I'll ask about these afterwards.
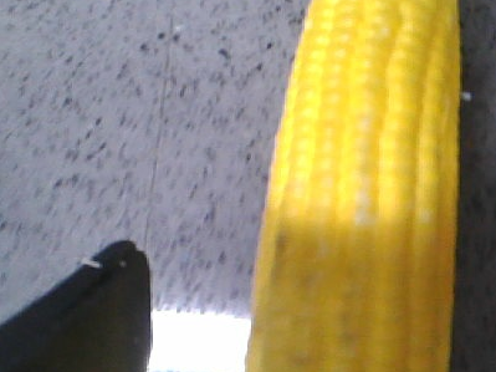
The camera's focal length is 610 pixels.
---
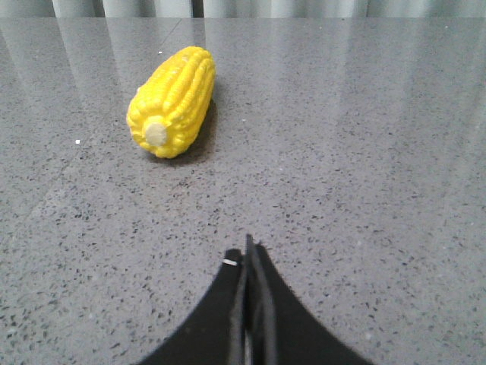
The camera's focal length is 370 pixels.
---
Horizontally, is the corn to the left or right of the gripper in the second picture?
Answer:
left
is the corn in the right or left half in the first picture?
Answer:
right
